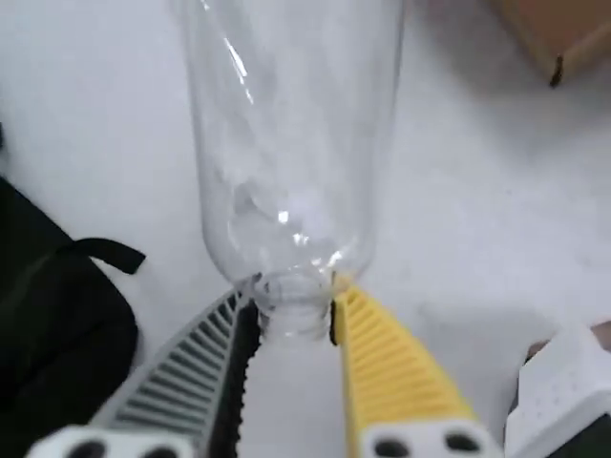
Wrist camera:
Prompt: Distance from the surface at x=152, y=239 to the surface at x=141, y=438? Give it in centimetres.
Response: 29.4

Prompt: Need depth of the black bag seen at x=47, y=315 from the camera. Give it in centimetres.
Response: 33.3

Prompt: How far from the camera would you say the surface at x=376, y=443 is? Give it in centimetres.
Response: 7.6

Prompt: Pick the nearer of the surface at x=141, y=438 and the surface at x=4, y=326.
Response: surface at x=141, y=438

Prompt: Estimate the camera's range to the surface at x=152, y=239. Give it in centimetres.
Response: 35.0

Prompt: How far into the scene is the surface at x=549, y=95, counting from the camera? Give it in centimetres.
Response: 22.4

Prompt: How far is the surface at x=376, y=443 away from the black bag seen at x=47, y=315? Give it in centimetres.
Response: 33.5

